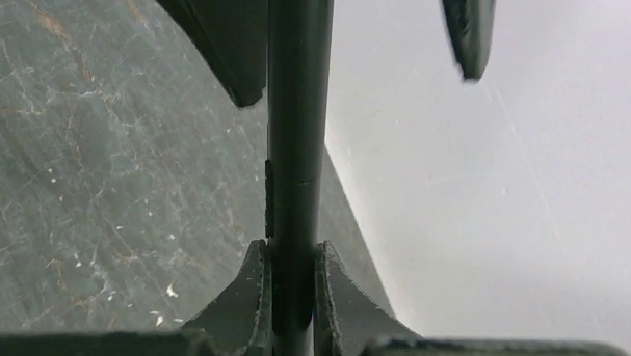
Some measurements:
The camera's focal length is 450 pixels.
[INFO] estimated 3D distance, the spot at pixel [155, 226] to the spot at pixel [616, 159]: 50.4 cm
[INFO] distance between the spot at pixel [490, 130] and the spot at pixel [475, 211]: 10.7 cm
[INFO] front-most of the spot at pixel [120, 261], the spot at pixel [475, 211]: the spot at pixel [120, 261]
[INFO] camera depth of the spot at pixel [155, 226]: 35.6 cm
